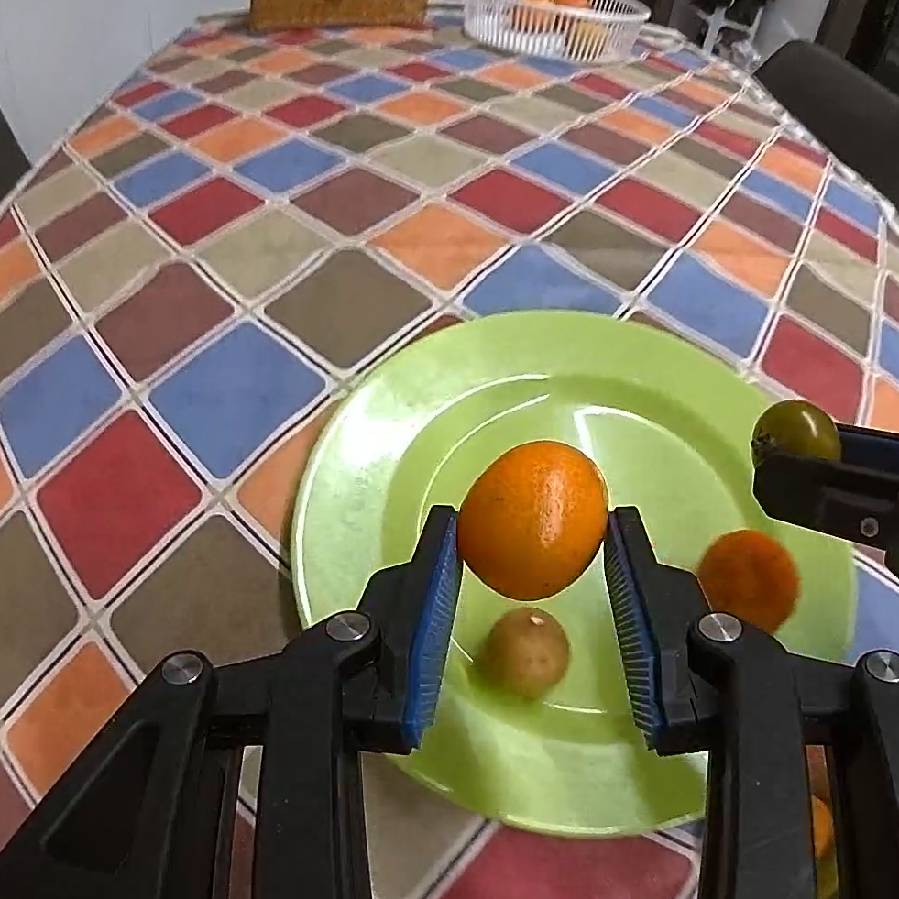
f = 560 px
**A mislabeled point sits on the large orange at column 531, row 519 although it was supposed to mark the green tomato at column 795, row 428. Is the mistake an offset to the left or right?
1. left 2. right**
1

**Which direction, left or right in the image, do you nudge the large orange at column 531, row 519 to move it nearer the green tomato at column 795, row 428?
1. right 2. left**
1

